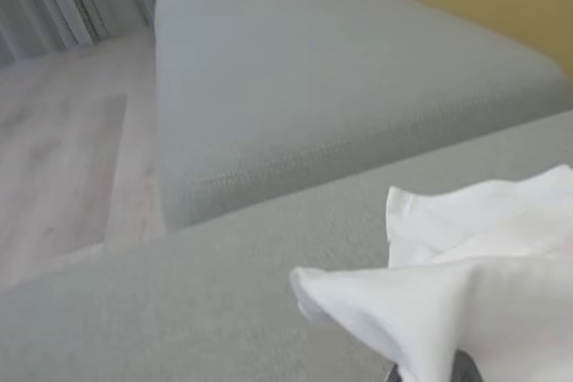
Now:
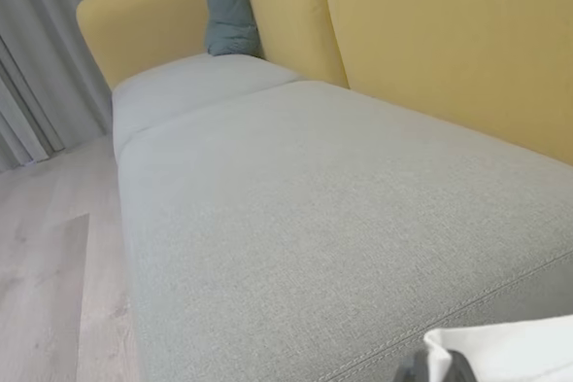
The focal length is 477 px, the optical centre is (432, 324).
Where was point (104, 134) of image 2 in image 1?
[146, 25]
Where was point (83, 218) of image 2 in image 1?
[122, 96]
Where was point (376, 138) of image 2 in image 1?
[375, 17]
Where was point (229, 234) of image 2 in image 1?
[238, 70]
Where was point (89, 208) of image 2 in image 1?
[128, 89]
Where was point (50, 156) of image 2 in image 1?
[95, 42]
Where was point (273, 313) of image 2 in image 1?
[258, 115]
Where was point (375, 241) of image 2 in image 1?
[346, 77]
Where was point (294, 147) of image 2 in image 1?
[305, 19]
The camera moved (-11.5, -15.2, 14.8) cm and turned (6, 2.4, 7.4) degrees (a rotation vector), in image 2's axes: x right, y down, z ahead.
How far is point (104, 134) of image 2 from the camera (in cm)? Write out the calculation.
Same point in image 1: (146, 25)
Lens distortion: too large to triangulate
Depth by eye ~ 279.9 cm
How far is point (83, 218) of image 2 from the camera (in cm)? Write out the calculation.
Same point in image 1: (122, 96)
Lens distortion: too large to triangulate
Depth by eye ~ 175.9 cm
